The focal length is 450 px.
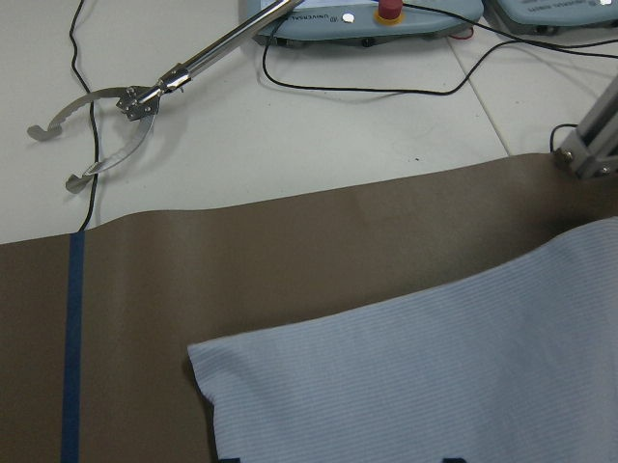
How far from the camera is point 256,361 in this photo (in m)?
0.266

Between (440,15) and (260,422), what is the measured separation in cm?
51.6

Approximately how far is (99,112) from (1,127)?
107 mm

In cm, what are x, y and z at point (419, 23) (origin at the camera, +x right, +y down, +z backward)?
(13.4, -25.7, -54.7)

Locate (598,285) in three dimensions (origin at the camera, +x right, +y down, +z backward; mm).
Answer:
(174, 31, -269)

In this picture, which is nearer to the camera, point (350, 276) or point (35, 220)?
point (350, 276)

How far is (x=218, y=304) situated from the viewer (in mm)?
291

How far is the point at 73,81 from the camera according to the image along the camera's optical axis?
53.4 cm

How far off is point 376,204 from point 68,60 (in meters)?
0.455

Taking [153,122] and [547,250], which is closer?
[547,250]

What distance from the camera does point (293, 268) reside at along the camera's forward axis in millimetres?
304

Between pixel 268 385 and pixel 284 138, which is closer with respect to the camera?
pixel 268 385

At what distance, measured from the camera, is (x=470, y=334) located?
0.913 feet

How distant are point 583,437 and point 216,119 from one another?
1.443 ft

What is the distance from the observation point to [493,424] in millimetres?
257

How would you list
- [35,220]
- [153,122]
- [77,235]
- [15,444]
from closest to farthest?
1. [15,444]
2. [77,235]
3. [35,220]
4. [153,122]

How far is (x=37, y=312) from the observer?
0.287 m

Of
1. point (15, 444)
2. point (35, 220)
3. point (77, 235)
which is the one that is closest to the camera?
point (15, 444)

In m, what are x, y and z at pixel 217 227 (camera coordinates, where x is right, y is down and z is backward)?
(-0.065, -0.005, -0.317)

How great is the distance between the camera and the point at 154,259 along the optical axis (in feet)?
0.995

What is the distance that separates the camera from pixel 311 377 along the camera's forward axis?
0.268m

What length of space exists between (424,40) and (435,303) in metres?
0.424

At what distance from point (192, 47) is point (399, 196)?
38.1 cm
